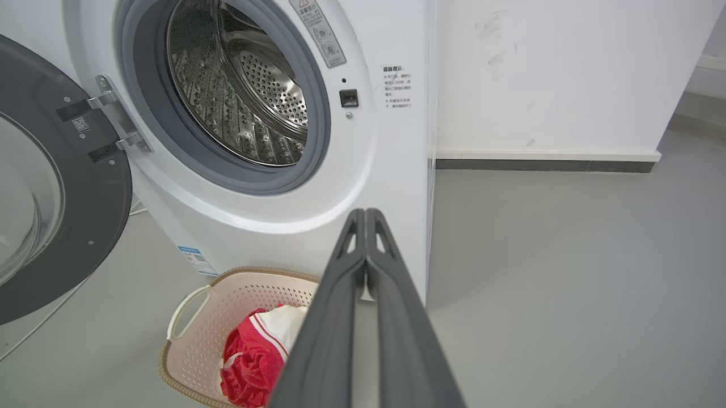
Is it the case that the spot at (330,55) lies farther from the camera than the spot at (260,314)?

no

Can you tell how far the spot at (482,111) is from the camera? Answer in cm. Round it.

~89 centimetres

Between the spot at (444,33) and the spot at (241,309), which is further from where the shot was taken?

the spot at (444,33)

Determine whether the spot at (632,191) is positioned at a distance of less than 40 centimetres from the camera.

no

